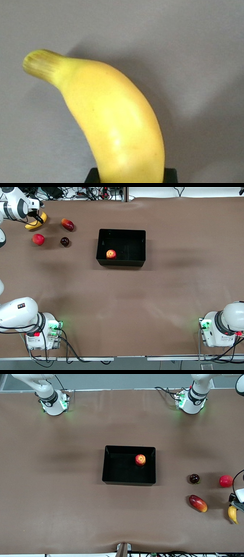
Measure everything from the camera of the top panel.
Does the gap between the lens and the banana at pixel (122, 141) exceed 6 centimeters? Yes or no? Yes.
how far away is the point at (212, 80) from the camera in this shot
Report lengths in cm. Around 18.2 centimeters.
If I'm looking through this camera, how far away is the point at (160, 166)? Report lengths in cm. Around 14.2 centimeters.
Can you tell how far the point at (158, 148) is from the camera? Report lengths in cm. Around 14.2 centimeters.
